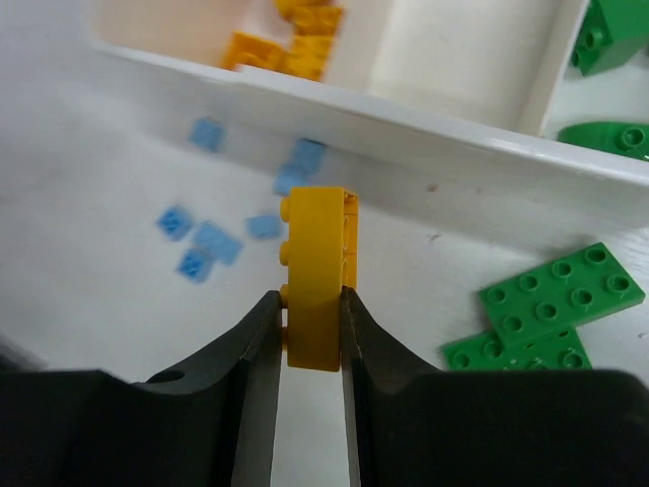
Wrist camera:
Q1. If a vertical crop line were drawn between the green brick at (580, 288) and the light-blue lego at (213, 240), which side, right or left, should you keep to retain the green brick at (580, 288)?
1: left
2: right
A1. 2

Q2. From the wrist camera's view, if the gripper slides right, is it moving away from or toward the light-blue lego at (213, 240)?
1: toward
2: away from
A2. 2

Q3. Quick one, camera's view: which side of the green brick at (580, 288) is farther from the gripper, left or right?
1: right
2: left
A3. 1

